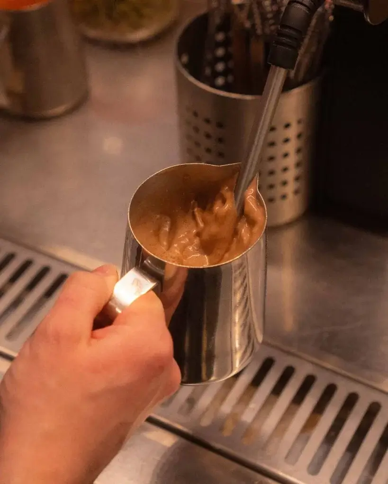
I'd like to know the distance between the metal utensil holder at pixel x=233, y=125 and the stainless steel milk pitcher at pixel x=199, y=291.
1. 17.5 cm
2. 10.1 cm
1
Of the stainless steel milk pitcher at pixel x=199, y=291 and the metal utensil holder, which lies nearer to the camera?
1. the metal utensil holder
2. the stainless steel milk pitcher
2
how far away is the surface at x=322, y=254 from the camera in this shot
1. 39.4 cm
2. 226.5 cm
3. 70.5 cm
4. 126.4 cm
3
